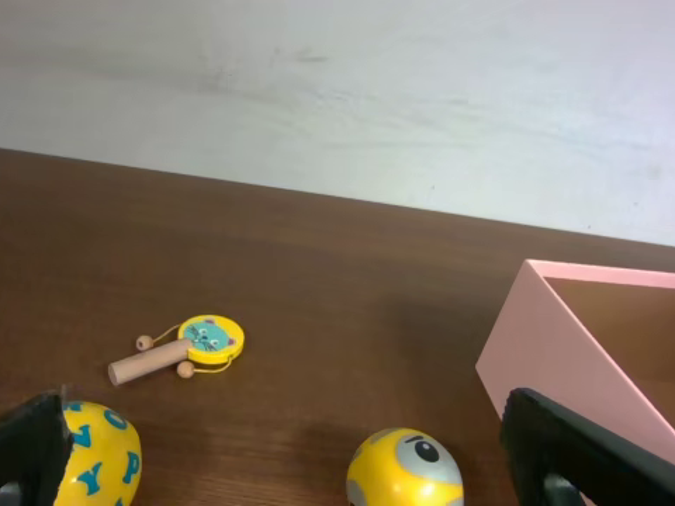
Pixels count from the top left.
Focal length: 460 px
[INFO] end effector approach distance the wooden handle at (x=139, y=364) (inches): 6.7
[INFO] range to the yellow one-eyed egg at (x=402, y=471) from gripper tips (inches): 5.9
[INFO] L/R offset from the gripper to the wooden handle at (x=139, y=364) (inches; use signs: + is right): -4.0
